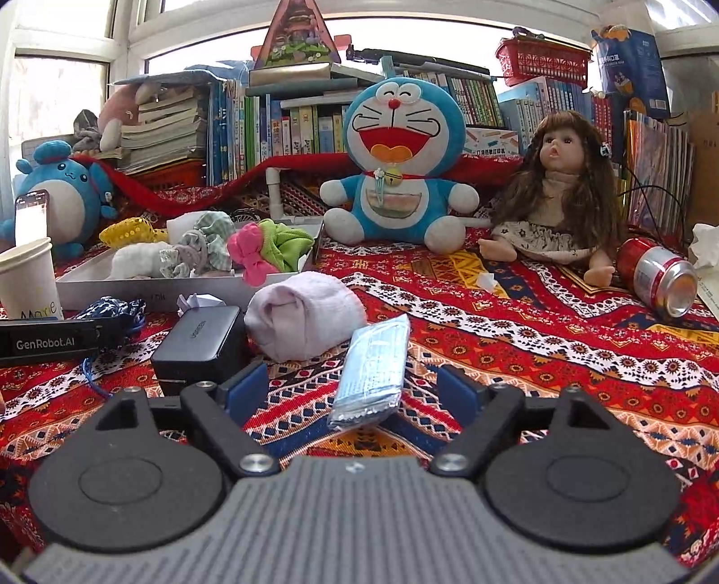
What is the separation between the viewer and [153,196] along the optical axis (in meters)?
0.537

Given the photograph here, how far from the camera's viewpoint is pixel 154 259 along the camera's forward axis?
0.337 meters

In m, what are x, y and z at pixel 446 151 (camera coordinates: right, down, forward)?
(0.118, -0.173, 0.397)

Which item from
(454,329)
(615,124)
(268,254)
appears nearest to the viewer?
(454,329)

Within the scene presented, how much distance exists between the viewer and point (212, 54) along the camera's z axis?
2.259 ft

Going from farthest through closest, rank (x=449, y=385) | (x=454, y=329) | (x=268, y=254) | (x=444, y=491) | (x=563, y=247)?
(x=563, y=247) > (x=268, y=254) > (x=454, y=329) > (x=449, y=385) > (x=444, y=491)

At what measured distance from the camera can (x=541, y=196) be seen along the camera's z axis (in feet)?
1.273

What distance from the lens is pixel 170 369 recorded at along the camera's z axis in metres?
0.154

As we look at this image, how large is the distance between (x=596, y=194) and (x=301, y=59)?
23.56 inches

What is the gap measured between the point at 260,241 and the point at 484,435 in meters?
0.256

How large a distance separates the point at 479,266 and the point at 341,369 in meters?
0.247

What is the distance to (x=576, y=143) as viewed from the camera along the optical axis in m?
0.347

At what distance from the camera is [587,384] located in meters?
0.174

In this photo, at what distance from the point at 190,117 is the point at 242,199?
198mm

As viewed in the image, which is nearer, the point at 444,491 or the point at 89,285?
the point at 444,491

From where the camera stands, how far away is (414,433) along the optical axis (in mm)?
154

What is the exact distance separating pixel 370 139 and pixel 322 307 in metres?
0.293

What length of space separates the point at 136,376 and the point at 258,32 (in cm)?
86.9

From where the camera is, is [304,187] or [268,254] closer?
[268,254]

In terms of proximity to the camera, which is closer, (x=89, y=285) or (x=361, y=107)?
(x=89, y=285)

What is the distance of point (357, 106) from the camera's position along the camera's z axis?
41.3 centimetres

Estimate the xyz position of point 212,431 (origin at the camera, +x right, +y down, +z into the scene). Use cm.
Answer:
(-3.2, 3.3, 6.6)

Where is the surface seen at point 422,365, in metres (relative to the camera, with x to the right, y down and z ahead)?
(0.043, 0.051, 0.209)
